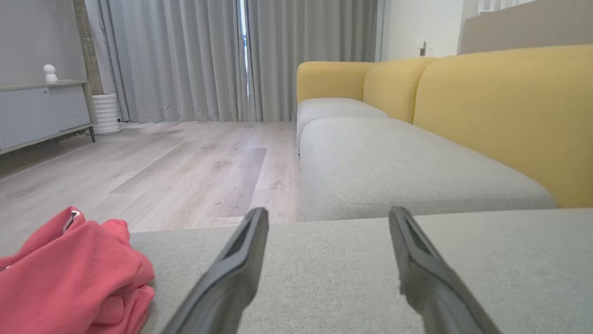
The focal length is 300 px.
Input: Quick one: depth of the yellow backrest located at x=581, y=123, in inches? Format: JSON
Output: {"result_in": 25.1}
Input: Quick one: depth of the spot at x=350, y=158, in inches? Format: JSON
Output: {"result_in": 33.2}
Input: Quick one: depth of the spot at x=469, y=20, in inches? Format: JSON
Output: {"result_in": 65.1}
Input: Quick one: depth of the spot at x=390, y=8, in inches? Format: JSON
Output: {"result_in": 116.5}
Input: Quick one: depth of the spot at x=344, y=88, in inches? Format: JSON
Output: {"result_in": 108.7}
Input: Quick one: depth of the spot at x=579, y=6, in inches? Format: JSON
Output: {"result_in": 37.9}
